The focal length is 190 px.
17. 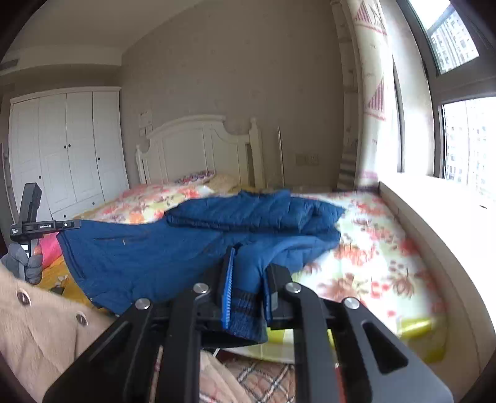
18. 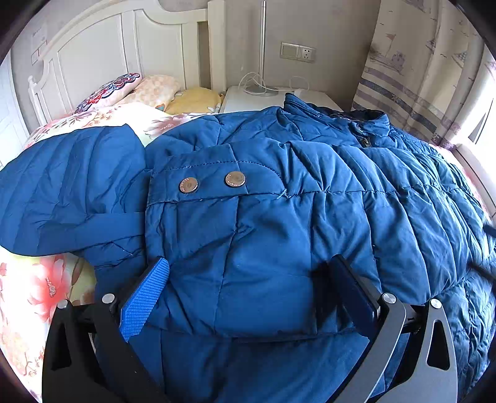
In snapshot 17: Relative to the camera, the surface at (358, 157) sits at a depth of 62.9 cm.
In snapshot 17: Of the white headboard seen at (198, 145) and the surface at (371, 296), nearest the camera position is the surface at (371, 296).
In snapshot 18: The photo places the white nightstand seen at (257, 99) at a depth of 68.8 cm.
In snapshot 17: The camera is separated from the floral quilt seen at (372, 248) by 33.6 cm.
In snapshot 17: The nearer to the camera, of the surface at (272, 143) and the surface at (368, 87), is the surface at (368, 87).
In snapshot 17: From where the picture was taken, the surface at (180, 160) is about 174.5 cm away.
